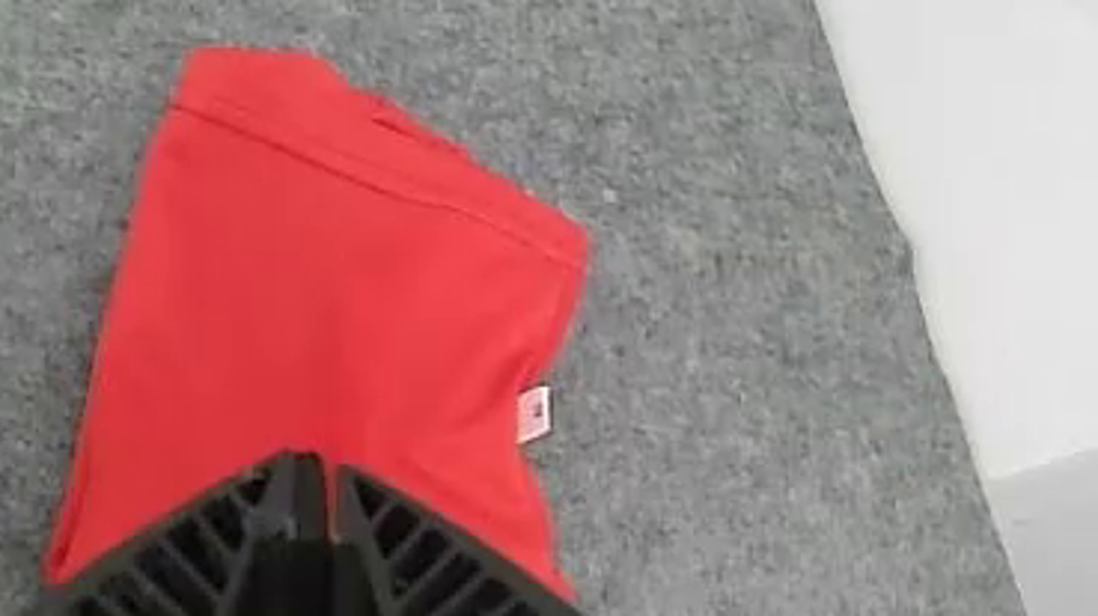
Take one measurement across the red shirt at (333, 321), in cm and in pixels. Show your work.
Real size ~ 13.2 cm
Endpoints: (105, 311), (569, 333)
Size in pixels = sqrt((569 - 105)**2 + (333 - 311)**2) = 465 px
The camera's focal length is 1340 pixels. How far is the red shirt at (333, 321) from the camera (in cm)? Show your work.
Distance = focal length * real size / size in pixels = 1340 * 13.2 / 465 = 38.0 cm
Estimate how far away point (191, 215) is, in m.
0.367
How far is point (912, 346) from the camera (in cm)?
53.8
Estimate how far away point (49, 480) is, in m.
0.356
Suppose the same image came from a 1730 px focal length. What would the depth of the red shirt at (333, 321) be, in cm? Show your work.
Distance = focal length * real size / size in pixels = 1730 * 13.2 / 465 = 49.1 cm
